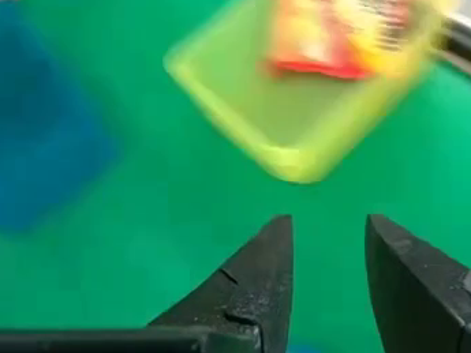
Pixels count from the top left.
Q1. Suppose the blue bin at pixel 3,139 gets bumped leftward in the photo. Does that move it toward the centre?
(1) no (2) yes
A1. (1)

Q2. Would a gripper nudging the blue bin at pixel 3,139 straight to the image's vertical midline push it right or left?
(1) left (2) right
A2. (2)

